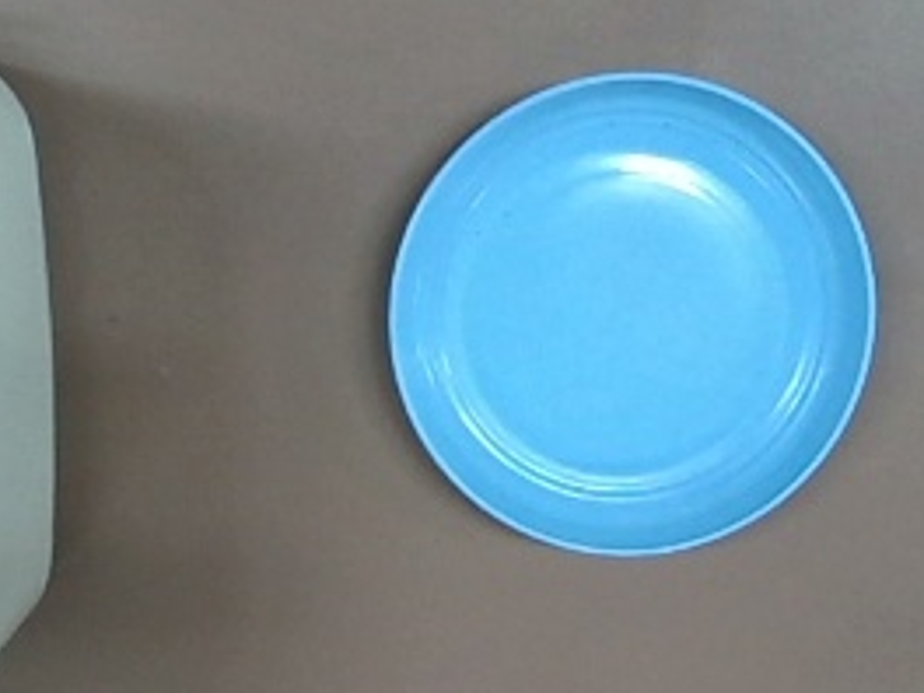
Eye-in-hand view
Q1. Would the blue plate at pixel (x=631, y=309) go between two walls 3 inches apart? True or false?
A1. False

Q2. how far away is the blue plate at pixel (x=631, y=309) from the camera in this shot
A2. That's 56.8 centimeters.

